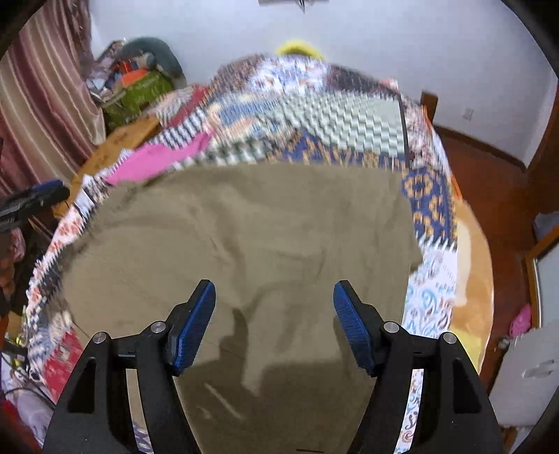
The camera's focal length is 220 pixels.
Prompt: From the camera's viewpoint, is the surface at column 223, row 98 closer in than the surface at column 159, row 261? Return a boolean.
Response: False

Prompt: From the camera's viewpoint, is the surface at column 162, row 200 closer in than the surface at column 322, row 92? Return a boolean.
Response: True

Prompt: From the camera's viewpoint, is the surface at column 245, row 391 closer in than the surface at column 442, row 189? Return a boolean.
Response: True

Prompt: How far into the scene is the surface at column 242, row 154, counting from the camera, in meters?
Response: 0.310 meters, roughly.

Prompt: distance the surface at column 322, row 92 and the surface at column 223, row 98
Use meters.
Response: Close to 0.252 meters.

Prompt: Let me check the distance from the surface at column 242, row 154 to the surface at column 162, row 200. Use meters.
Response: It's about 0.139 meters.

